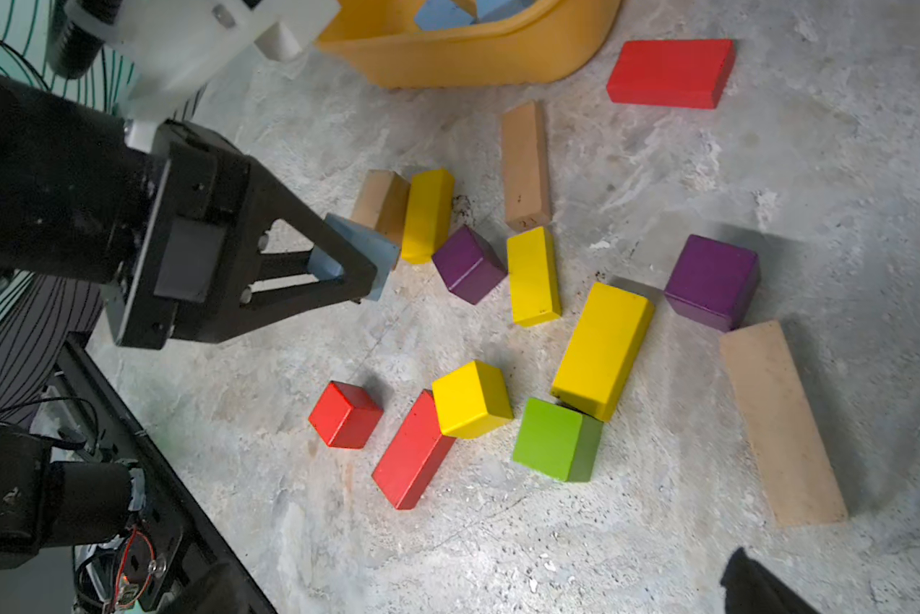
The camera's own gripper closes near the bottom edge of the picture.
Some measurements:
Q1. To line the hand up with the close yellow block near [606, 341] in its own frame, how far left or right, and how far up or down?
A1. 6.6 cm to the right, 3.4 cm down

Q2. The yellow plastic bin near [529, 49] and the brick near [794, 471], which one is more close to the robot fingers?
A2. the brick

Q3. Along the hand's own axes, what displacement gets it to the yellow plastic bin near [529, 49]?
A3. 3.2 cm to the right, 8.8 cm up, 25.7 cm forward

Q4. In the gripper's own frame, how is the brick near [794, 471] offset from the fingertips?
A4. 12.6 cm to the right, 5.1 cm down, 8.4 cm forward

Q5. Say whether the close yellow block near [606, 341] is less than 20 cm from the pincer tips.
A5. yes

